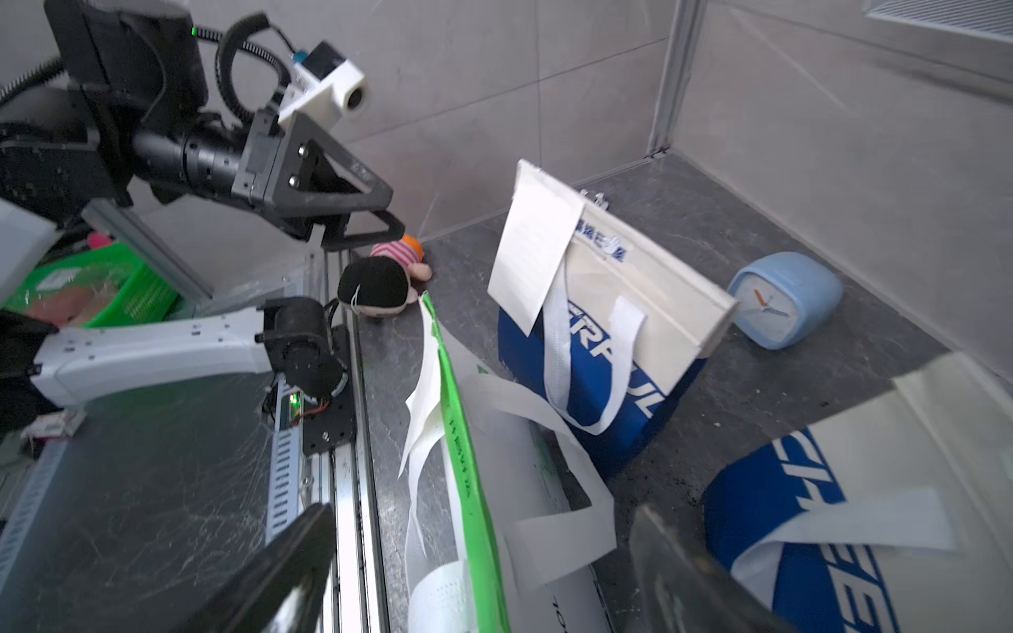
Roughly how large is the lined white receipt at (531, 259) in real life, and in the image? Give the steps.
Actual size ≈ 13.9 cm
Edges: (516, 324), (552, 178)
Apparent size = √((552 - 516)² + (324 - 178)²) = 150 px
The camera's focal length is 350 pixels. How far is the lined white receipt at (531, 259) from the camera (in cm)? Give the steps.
Depth = focal length · actual size / apparent size = 350 · 13.9 / 150 = 32.4 cm
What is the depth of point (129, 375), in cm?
37.5
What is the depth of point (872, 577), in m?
0.180
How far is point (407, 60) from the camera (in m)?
0.564
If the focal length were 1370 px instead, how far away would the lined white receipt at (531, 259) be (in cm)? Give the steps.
Depth = focal length · actual size / apparent size = 1370 · 13.9 / 150 = 127.0 cm
